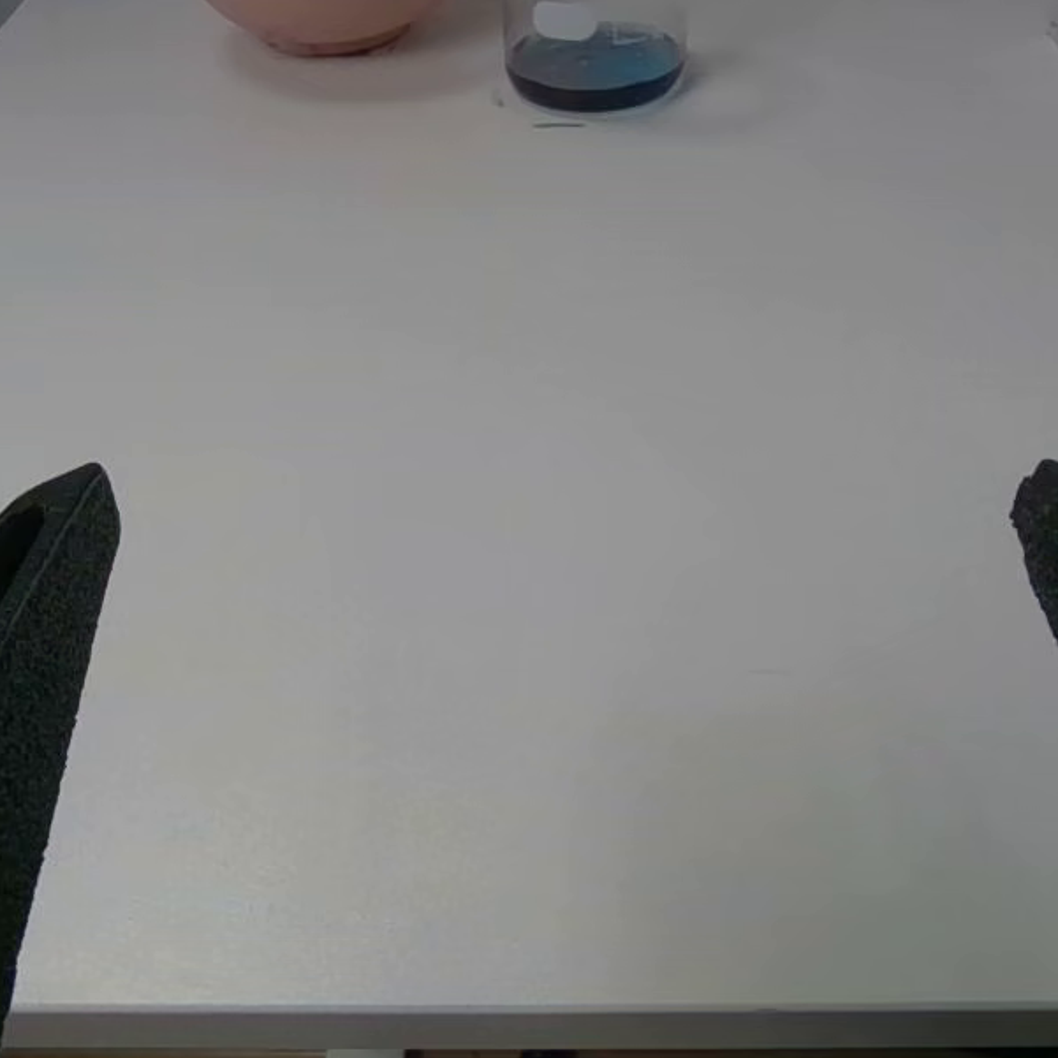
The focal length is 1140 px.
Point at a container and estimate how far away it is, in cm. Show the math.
Pixel: (624, 16)
Edges: (506, 11), (685, 11)
Size in the image = 685 - 506 = 179 px
Real size ≈ 7.0 cm
Distance from the camera = focal length · real size / size in the image = 1140 · 7.0 / 179 = 44.6 cm
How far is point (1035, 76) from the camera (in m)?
0.454
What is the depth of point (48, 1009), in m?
0.215
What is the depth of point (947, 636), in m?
0.261
